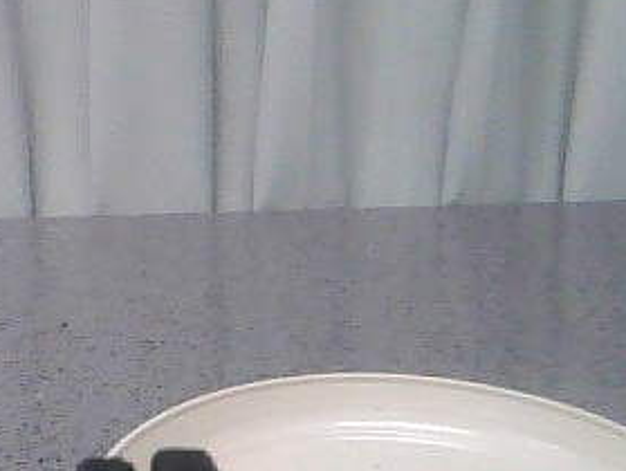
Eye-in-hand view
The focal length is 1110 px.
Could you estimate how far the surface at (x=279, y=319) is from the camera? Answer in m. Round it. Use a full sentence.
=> The surface at (x=279, y=319) lies at roughly 0.58 m from the camera.
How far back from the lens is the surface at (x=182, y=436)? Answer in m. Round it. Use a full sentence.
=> From where the picture was taken, the surface at (x=182, y=436) is about 0.40 m away.
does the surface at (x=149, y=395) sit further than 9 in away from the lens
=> yes
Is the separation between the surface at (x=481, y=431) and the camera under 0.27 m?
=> no
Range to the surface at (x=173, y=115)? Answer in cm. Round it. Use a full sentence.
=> The surface at (x=173, y=115) has a depth from the camera of 76 cm.
